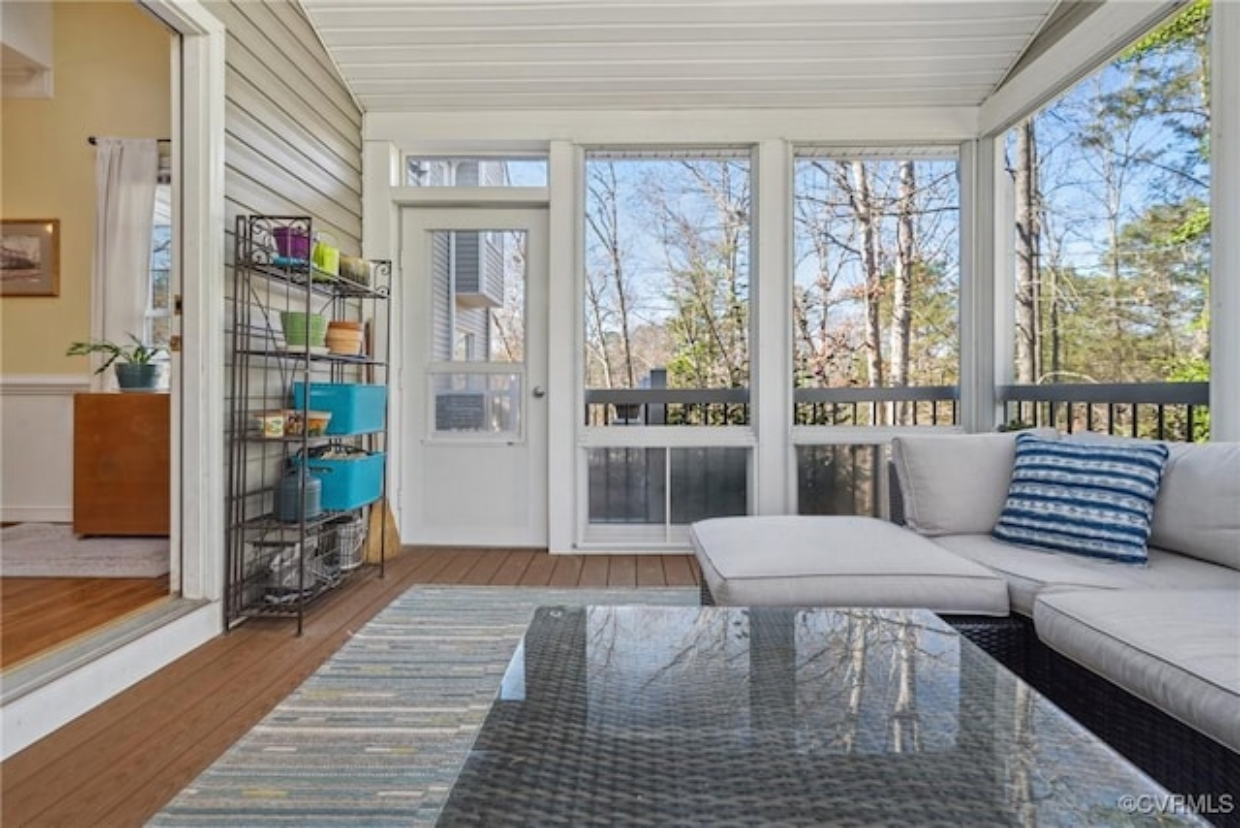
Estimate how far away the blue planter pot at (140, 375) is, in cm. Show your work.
Edges: (115, 376), (160, 377)
Real span: about 25.6 cm
Apparent span = sqrt((160 - 115)^2 + (377 - 376)^2) = 45 px
Focal length: about 660 px
Distance = focal length * real span / apparent span = 660 * 25.6 / 45 = 375.5 cm
